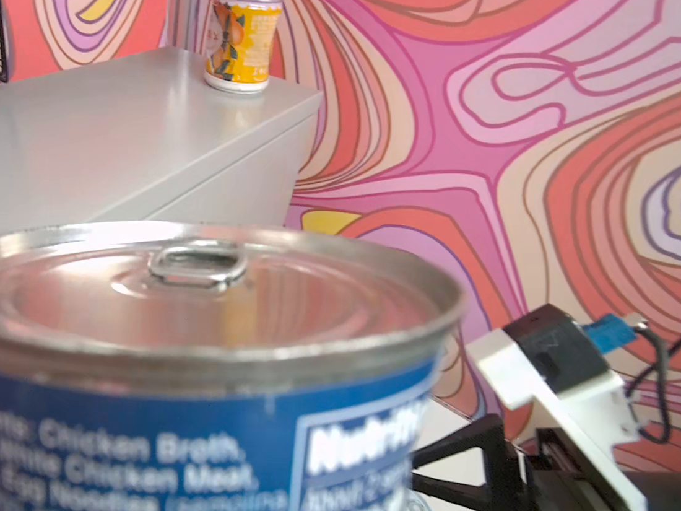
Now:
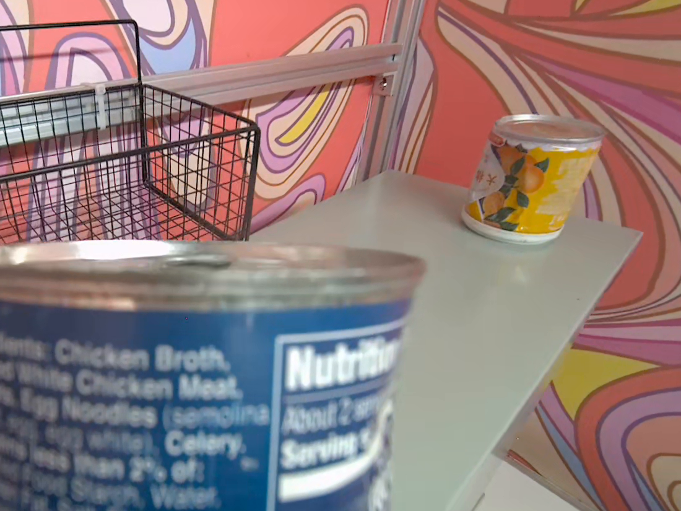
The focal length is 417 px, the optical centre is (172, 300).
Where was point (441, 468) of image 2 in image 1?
[107, 194]
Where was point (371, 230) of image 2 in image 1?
[131, 80]
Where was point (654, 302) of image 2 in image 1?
[356, 165]
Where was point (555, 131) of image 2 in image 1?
out of view
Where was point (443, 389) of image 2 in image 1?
[132, 160]
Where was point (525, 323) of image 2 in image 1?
[211, 131]
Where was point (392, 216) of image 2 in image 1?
[154, 73]
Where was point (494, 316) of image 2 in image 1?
[193, 128]
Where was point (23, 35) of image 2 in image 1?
out of view
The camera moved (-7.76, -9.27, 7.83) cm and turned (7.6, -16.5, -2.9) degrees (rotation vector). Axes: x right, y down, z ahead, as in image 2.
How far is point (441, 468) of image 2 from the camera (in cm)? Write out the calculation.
In image 1: (107, 194)
Lens distortion: small, but non-square pixels can throw off triangulation
Depth by eye ≈ 17.7 cm
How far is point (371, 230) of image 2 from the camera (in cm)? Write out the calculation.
In image 1: (131, 80)
Lens distortion: small, but non-square pixels can throw off triangulation
Depth by eye ≈ 35.5 cm
